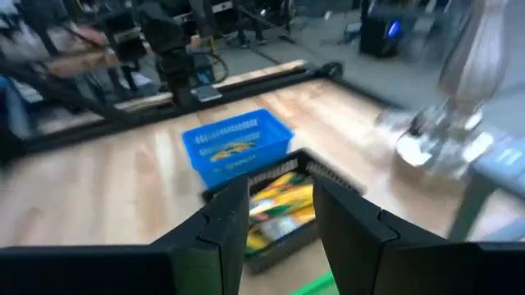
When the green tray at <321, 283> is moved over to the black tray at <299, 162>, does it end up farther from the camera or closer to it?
farther

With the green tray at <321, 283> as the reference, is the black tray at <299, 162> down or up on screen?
up

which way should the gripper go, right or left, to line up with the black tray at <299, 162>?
right

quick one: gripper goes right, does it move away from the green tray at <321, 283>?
No.

